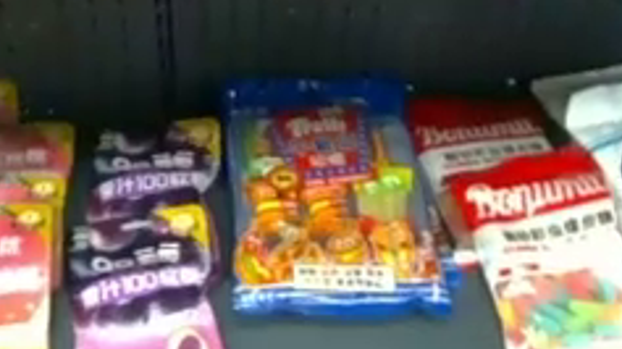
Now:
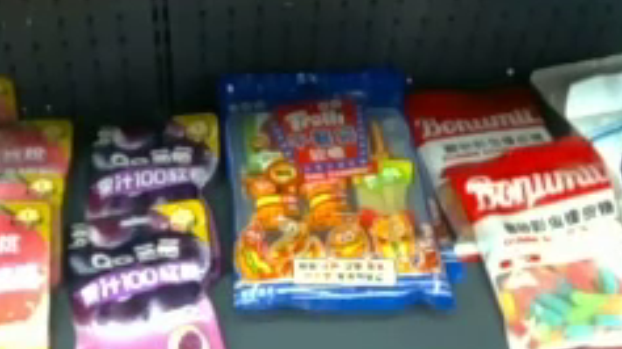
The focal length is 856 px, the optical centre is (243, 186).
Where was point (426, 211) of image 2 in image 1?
[426, 218]
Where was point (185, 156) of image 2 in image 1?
[186, 160]
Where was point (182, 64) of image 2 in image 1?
[185, 68]
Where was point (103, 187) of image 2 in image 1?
[105, 190]
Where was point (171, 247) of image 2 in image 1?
[172, 251]
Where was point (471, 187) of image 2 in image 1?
[471, 195]
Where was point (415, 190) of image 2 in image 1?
[416, 197]
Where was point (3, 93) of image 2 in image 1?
[6, 96]
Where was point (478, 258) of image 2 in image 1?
[478, 266]
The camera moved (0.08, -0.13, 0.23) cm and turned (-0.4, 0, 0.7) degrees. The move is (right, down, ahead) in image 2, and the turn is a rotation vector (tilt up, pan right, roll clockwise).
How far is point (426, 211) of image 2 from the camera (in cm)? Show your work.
Same point in image 1: (426, 218)
Lens distortion: small
Corrected for the turn = (426, 218) rotated by (0.4, 0, -0.7) degrees = (426, 210)
Shift in y = 210 - 211 = -1 px, too small to triangulate
Estimated depth: about 67.9 cm
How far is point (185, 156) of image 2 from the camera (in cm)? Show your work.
Same point in image 1: (186, 160)
Lens distortion: small
Corrected for the turn = (186, 160) rotated by (0.4, 0, -0.7) degrees = (186, 155)
Shift in x = 186 - 185 = 1 px, too small to triangulate
Estimated depth: about 71.5 cm
